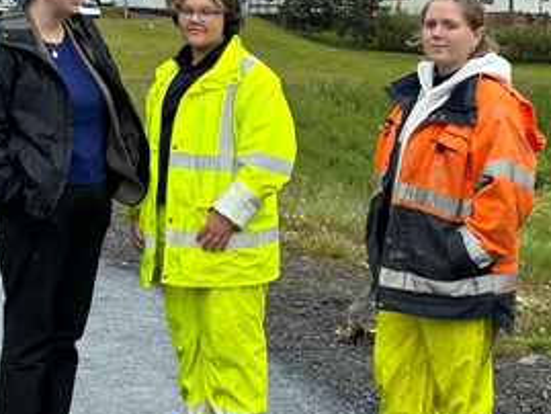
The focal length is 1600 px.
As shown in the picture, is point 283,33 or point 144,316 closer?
point 144,316

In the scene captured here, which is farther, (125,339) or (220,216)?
(125,339)

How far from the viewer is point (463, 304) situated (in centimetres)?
608

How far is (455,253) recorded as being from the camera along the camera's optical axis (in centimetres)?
602

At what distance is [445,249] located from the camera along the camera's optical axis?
6088 mm

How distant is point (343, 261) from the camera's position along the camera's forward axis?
526 inches

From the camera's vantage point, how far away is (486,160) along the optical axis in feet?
19.8

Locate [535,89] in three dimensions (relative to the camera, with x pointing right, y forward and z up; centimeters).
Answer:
(856, 5255, 387)

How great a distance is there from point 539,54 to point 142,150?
63.3m

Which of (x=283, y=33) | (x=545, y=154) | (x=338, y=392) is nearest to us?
(x=338, y=392)

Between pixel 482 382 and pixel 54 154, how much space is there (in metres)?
1.95

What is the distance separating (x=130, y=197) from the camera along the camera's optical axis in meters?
6.95

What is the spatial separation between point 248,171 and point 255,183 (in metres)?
0.06

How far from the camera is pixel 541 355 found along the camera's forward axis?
9788 millimetres

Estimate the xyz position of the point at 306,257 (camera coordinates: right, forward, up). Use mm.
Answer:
(260, 13476, -424)

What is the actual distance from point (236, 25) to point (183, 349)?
4.69 ft

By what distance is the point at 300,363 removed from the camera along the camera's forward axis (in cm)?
925

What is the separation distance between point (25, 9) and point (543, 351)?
178 inches

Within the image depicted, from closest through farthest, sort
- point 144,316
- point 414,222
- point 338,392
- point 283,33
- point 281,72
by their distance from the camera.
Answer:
point 414,222 < point 338,392 < point 144,316 < point 281,72 < point 283,33

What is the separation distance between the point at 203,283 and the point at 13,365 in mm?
865

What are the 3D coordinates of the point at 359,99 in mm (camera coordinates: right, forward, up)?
(2165, 41223, 2770)

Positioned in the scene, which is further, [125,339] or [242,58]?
[125,339]

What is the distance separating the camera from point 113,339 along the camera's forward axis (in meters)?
9.83
